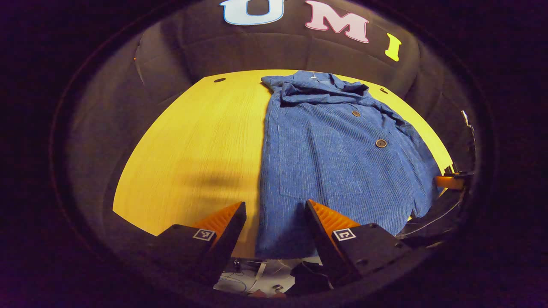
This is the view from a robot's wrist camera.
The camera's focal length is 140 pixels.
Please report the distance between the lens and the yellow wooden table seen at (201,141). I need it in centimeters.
Around 22.9 cm

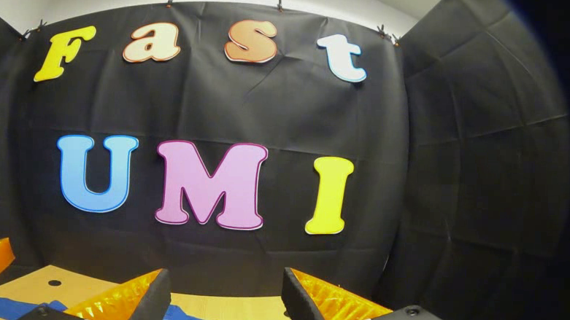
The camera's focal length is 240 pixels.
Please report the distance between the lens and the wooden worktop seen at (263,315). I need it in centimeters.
Around 58.4 cm

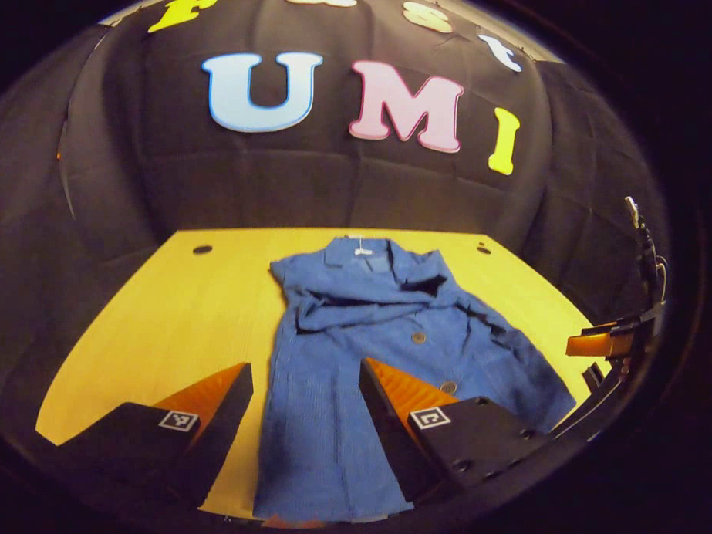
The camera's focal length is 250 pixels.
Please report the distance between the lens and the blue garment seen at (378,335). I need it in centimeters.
Around 33.9 cm

